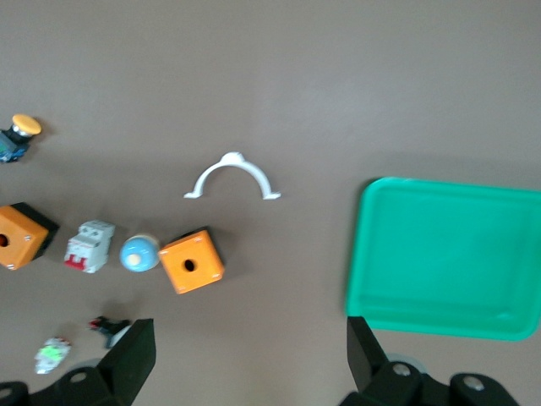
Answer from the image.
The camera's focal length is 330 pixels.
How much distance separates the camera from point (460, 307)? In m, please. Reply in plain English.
Maybe 0.582 m.
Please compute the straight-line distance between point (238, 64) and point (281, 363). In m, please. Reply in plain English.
Estimated: 0.532 m.
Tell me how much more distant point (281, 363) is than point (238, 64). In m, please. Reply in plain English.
Point (281, 363) sits 0.107 m further back.
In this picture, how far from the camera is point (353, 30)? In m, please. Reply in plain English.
Estimated at 0.494 m.
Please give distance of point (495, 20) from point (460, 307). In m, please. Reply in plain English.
Roughly 0.470 m in a straight line.
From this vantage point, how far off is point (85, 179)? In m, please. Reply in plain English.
Approximately 0.549 m.
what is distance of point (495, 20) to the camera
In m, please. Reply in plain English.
About 0.487 m.
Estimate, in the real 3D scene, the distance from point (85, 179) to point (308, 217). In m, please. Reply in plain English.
They're about 0.381 m apart.
